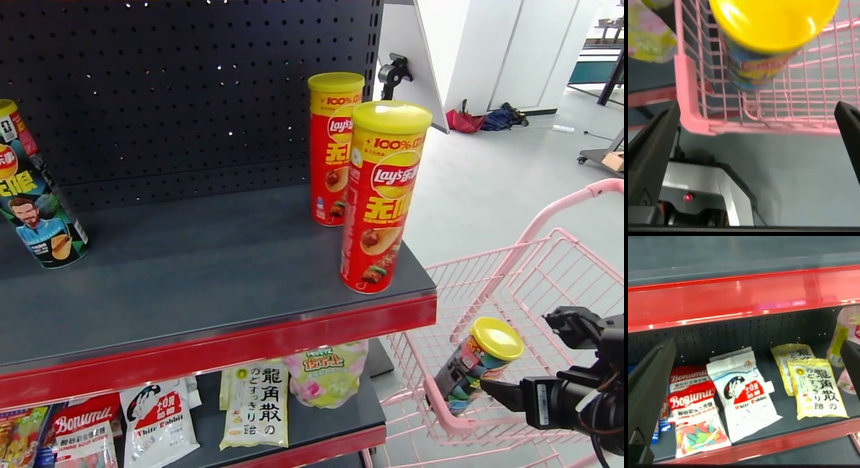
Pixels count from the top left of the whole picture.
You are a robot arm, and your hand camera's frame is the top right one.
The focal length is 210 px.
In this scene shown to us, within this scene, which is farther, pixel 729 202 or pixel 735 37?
pixel 729 202

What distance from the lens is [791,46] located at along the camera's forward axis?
106 millimetres

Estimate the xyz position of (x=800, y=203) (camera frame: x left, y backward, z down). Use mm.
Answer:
(-250, -938, 389)

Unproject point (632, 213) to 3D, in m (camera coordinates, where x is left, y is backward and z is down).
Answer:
(0.033, -0.062, 0.029)

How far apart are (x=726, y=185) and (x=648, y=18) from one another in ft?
1.97

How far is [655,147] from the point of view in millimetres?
91

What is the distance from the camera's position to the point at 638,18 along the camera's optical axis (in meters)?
0.30

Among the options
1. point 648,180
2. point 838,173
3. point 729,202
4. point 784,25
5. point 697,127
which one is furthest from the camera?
point 838,173

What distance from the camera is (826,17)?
104 millimetres

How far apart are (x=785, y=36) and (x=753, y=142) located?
86.5 centimetres

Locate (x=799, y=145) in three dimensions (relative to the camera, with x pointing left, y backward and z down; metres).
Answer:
(-0.241, -0.930, 0.130)

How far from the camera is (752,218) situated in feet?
2.43

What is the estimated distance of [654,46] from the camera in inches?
14.76

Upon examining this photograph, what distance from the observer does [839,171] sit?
0.91 metres

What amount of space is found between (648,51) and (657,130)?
0.35 m

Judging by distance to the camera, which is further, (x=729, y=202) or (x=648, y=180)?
(x=729, y=202)

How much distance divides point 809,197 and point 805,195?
0.72 inches

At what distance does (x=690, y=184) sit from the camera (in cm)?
77.8

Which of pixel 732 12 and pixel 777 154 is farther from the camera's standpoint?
pixel 777 154

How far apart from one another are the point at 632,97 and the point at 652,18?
0.22 metres

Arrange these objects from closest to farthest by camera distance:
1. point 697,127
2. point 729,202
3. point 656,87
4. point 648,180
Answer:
1. point 648,180
2. point 697,127
3. point 656,87
4. point 729,202

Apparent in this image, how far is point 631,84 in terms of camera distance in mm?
453

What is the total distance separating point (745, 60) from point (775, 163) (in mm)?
854
